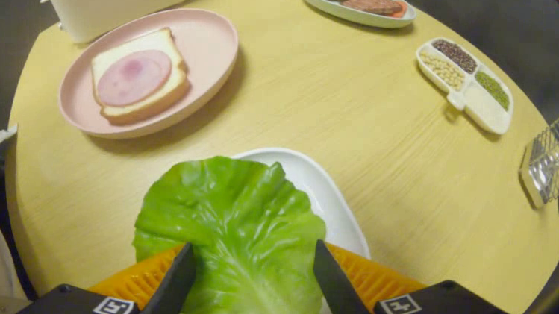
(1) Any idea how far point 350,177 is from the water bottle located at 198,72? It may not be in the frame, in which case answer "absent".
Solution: absent
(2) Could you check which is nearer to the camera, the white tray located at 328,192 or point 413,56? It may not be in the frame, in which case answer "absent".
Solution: The white tray located at 328,192.
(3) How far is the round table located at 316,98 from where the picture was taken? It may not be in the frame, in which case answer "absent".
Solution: Looks like 228 mm.
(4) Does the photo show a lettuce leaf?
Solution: yes
